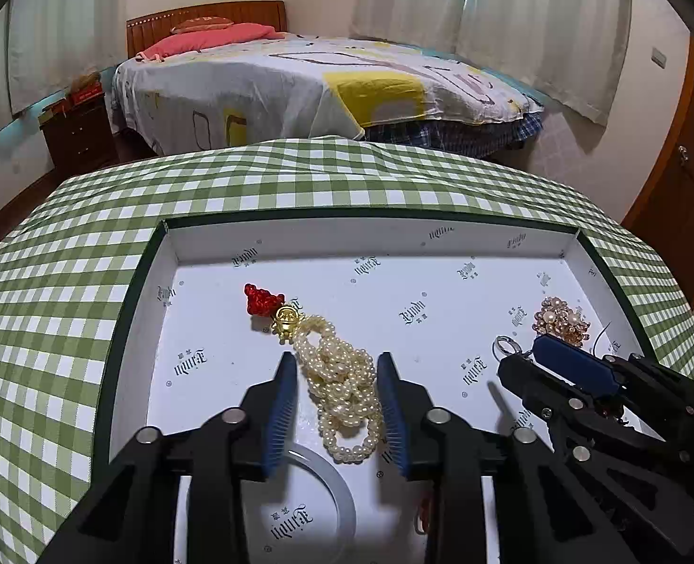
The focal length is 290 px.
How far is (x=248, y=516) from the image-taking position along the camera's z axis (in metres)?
0.09

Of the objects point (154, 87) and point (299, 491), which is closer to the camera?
point (299, 491)

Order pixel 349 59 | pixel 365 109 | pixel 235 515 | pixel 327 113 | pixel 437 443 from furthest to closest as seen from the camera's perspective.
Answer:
1. pixel 349 59
2. pixel 365 109
3. pixel 327 113
4. pixel 437 443
5. pixel 235 515

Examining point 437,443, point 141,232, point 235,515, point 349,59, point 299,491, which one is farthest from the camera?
point 349,59

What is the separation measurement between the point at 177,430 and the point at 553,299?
24.5 cm

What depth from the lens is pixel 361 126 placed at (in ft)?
1.24

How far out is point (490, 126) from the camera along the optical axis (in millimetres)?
723

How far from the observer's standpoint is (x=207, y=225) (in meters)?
0.15

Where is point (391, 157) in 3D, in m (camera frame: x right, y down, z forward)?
(0.055, -0.149, 0.327)

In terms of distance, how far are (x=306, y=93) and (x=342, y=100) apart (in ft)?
0.16

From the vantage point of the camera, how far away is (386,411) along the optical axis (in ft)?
0.31

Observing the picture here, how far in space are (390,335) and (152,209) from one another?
210 millimetres

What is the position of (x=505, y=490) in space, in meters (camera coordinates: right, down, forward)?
(0.043, 0.055, 0.054)

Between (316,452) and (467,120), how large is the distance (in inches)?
29.16

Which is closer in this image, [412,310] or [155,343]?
[155,343]

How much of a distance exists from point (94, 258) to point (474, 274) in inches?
11.14

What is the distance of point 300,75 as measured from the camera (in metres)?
0.32

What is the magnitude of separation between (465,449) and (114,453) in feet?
0.41

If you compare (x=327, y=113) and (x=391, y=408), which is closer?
(x=391, y=408)

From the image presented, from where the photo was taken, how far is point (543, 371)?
0.342ft

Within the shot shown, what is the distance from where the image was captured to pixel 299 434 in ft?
0.37

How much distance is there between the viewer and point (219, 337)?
0.14 meters

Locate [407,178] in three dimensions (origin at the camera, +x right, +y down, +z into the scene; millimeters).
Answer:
(53, -90, 241)
